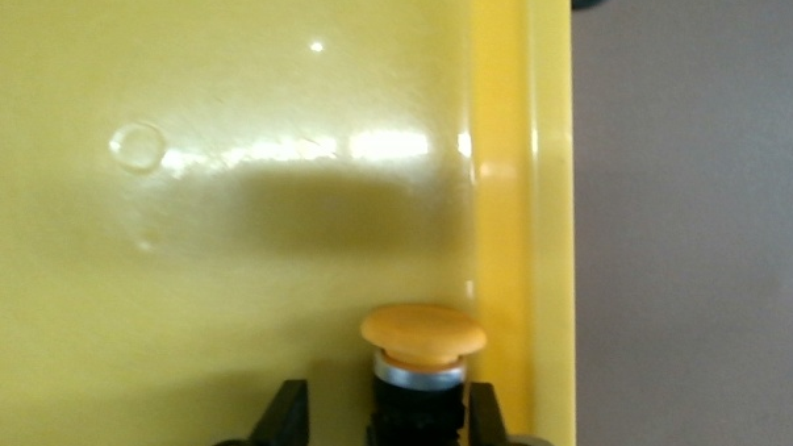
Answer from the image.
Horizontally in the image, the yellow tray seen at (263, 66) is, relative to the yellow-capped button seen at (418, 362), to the left.
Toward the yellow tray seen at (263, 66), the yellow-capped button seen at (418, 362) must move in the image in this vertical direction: up.
